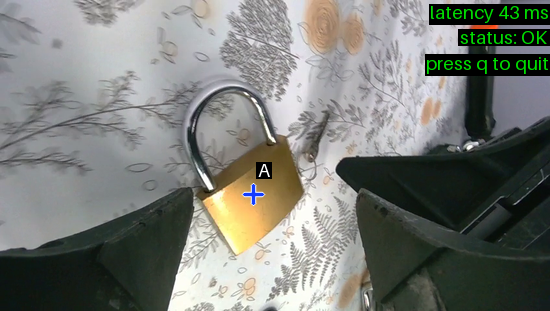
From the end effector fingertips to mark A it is 0.9 in.
